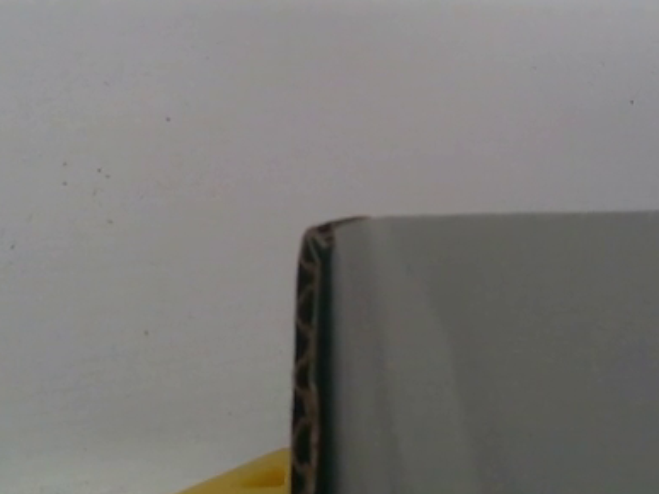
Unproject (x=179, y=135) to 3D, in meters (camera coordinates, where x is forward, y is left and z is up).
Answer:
(0.210, 0.047, 0.035)

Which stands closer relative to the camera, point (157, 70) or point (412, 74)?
point (157, 70)

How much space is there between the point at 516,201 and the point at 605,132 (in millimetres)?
56

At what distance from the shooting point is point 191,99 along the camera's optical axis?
0.215 meters

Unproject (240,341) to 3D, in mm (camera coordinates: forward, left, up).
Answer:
(194, 26, -27)

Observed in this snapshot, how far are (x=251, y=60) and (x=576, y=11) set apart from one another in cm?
14.6

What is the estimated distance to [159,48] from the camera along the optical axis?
0.217m

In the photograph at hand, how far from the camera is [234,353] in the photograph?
192 millimetres

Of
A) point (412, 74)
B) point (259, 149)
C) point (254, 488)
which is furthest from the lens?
point (412, 74)

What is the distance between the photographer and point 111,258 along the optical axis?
0.191 m

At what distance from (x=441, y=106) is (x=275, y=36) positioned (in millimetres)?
65

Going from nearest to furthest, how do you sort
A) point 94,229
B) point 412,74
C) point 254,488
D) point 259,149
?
1. point 254,488
2. point 94,229
3. point 259,149
4. point 412,74

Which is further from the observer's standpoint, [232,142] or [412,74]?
[412,74]

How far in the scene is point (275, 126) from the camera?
8.68 inches

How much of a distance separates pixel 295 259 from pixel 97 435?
0.076m

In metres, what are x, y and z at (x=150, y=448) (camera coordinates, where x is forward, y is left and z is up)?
(0.178, 0.048, -0.054)

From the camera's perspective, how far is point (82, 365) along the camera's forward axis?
17.9 centimetres

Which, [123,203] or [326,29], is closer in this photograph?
[123,203]

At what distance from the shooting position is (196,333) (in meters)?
0.191

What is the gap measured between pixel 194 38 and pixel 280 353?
0.109 m

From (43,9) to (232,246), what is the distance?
99mm

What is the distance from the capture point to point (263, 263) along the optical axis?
204 mm

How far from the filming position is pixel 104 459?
17.4 cm
